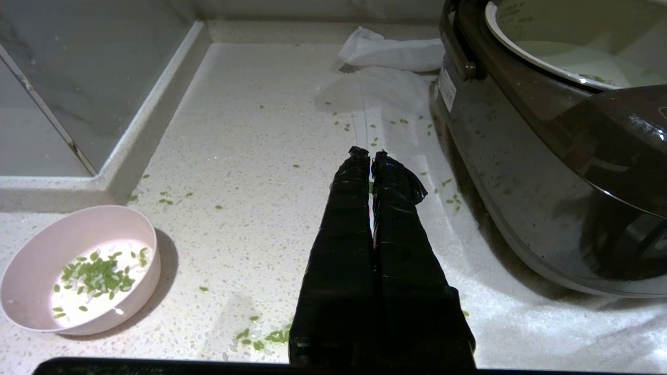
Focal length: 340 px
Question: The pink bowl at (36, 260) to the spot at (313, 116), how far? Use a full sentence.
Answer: The real-world distance between the pink bowl at (36, 260) and the spot at (313, 116) is approximately 13.8 inches.

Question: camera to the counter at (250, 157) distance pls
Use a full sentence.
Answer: The photo places the counter at (250, 157) at a depth of 17.1 inches.

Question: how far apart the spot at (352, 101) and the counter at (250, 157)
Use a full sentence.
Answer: A straight line from the spot at (352, 101) to the counter at (250, 157) would be 7.2 inches long.

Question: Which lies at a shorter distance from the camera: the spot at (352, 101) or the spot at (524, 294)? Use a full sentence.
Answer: From the camera's viewpoint, the closer of the spot at (352, 101) and the spot at (524, 294) is the spot at (524, 294).

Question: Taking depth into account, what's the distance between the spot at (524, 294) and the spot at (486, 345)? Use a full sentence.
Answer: The distance of the spot at (524, 294) from the spot at (486, 345) is about 2.7 inches.

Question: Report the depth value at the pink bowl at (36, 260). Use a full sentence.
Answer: Looking through the camera, the pink bowl at (36, 260) is about 11.6 inches away.

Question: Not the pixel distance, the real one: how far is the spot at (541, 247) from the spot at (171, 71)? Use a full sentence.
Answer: The spot at (171, 71) lies at a distance from the spot at (541, 247) of about 20.2 inches.

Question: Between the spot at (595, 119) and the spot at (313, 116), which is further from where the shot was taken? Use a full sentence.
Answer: Of the spot at (313, 116) and the spot at (595, 119), the one sitting further away is the spot at (313, 116).

